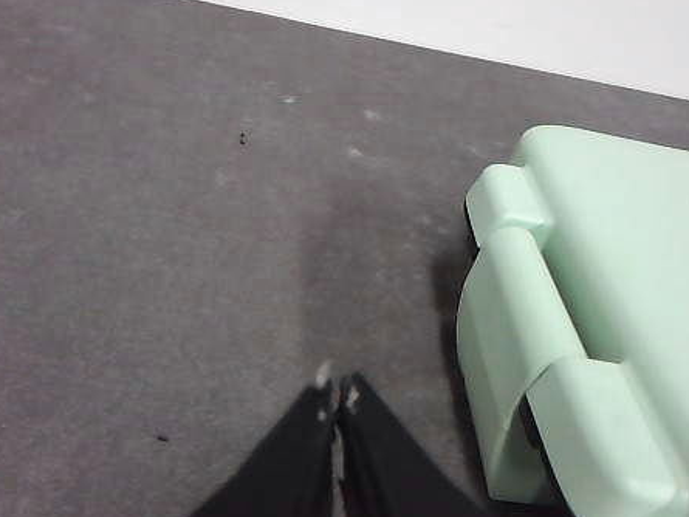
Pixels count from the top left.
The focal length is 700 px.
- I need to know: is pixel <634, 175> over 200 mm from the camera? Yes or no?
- Yes.
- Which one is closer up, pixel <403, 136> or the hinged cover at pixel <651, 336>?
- The hinged cover at pixel <651, 336>.
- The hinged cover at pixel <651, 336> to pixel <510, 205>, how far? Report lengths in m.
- 0.088 m.
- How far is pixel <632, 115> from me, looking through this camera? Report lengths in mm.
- 664 mm.
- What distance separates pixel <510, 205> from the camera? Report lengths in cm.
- 28.8 cm.
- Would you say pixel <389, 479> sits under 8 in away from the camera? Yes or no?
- Yes.
